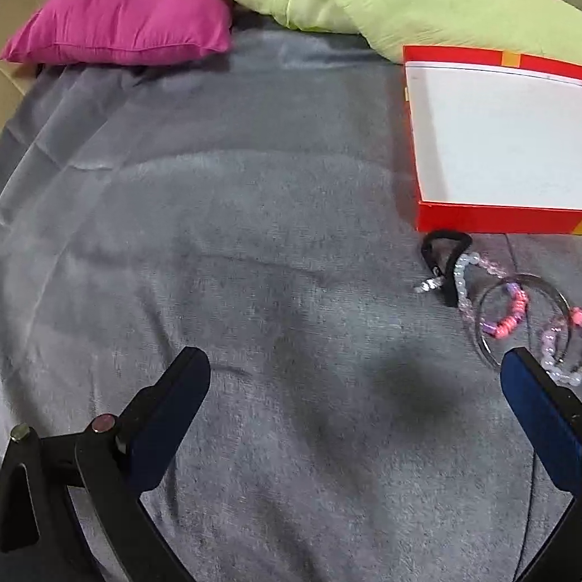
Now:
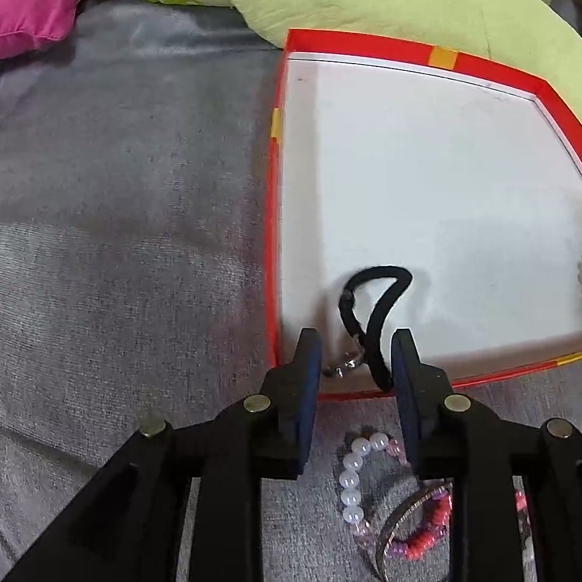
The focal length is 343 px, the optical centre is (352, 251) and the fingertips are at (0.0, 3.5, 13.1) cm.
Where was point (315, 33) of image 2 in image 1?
[422, 48]
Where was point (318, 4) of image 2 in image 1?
[417, 29]
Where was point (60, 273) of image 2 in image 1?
[264, 172]
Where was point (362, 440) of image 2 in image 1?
[465, 255]
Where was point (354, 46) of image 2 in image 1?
[449, 55]
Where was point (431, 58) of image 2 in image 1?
[502, 60]
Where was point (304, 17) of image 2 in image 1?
[409, 39]
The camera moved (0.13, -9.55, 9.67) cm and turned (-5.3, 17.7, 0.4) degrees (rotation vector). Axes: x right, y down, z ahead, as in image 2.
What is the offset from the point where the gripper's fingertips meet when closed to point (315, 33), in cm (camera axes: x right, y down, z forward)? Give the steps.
Same point in image 1: (422, 48)
Lens distortion: too large to triangulate
Depth ≈ 24.2 cm
Right of the camera ≈ -3.1 cm
Down from the camera ≈ -18.1 cm
Offset = (right, down, depth) - fingertips = (-3.1, -18.1, 24.2) - (0.0, 3.5, 13.1) = (-3.1, -21.6, 11.1) cm
Between the fingers? no
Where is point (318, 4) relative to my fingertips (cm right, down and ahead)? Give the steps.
Same point in image 1: (417, 29)
Lens distortion: too large to triangulate
Depth ≈ 23.2 cm
Right of the camera ≈ -2.9 cm
Down from the camera ≈ -20.8 cm
Offset = (right, down, depth) - fingertips = (-2.9, -20.8, 23.2) - (0.0, 3.5, 13.1) = (-2.9, -24.3, 10.1) cm
Between the fingers? no
